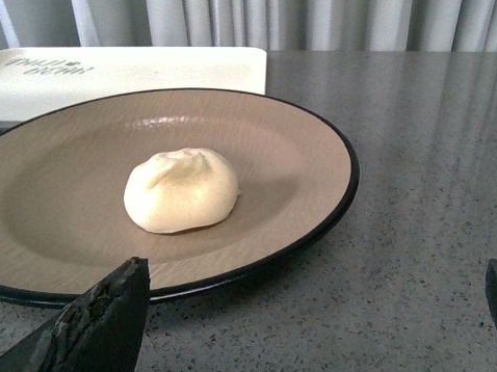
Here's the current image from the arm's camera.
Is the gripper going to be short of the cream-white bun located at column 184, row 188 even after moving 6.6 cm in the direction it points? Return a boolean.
True
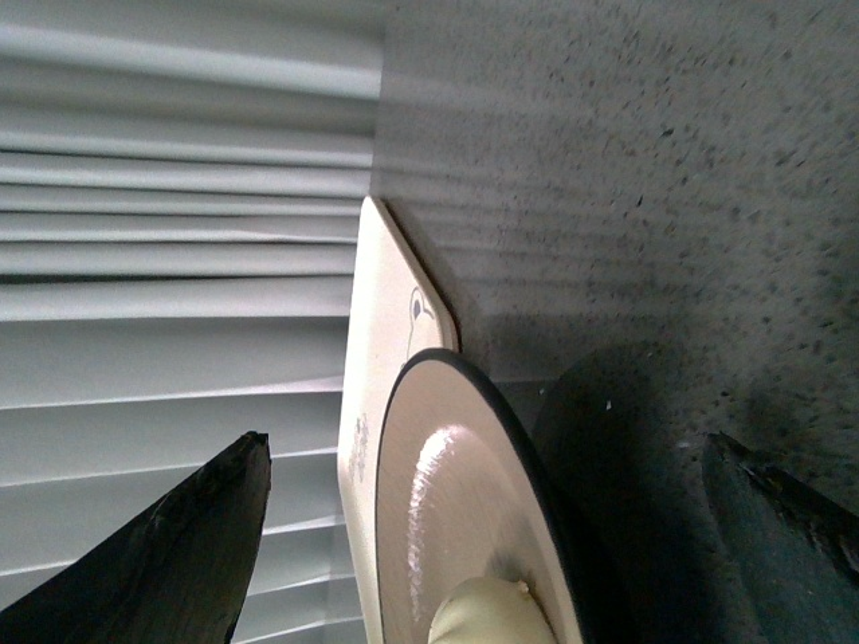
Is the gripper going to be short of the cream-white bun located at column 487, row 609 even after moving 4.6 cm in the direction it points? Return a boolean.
False
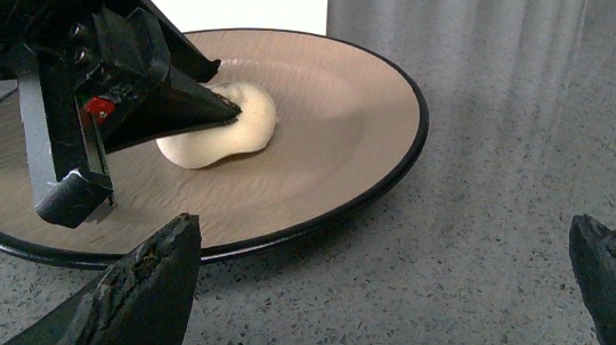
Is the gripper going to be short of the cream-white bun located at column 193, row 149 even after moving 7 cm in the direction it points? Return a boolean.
True
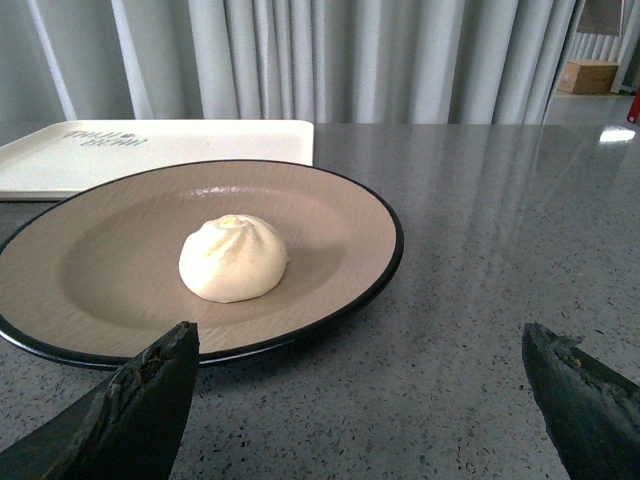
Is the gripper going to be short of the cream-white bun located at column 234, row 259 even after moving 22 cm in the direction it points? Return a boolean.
False
